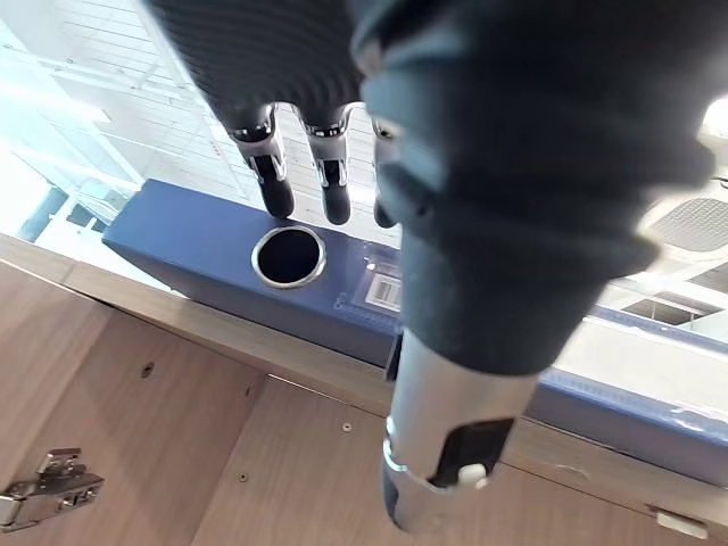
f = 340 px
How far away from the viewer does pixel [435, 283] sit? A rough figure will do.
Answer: 5cm
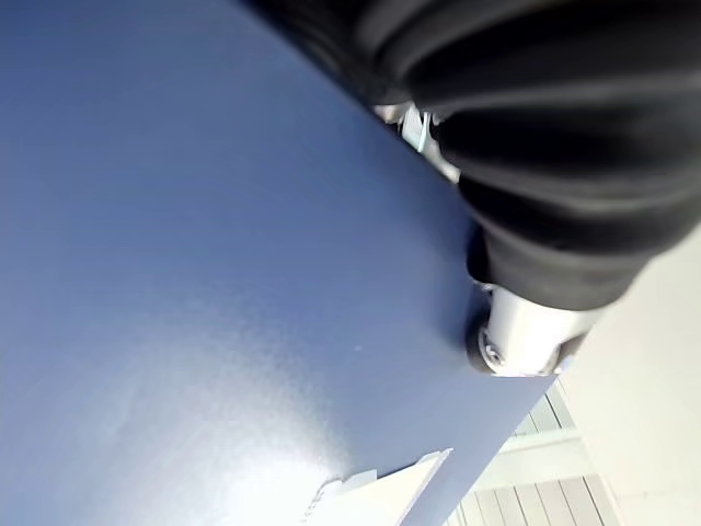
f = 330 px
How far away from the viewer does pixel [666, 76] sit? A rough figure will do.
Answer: 3cm
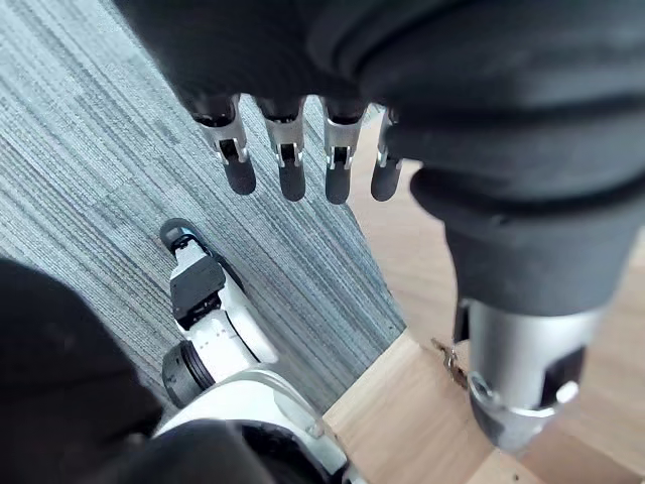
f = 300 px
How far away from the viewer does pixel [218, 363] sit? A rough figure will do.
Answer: 28cm
